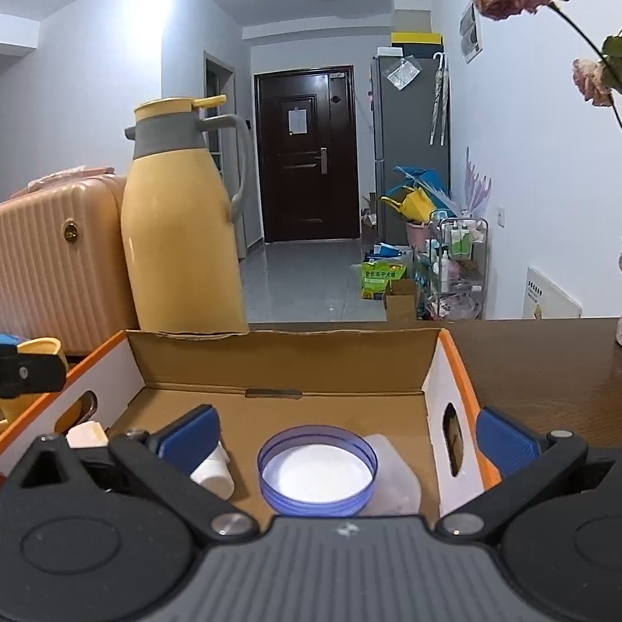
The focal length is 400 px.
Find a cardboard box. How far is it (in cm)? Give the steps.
Location: (402, 293)
Opposite edges: (383, 300), (417, 300)
Apparent size = 417 - 383 = 34 px
True size: about 18.2 cm
Depth = focal length * true size / apparent size = 400 * 18.2 / 34 = 214.1 cm
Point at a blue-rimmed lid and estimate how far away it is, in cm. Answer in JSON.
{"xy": [299, 436], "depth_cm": 22.6}
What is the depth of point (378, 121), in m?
2.643
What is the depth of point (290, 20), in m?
3.509
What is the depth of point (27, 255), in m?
0.386
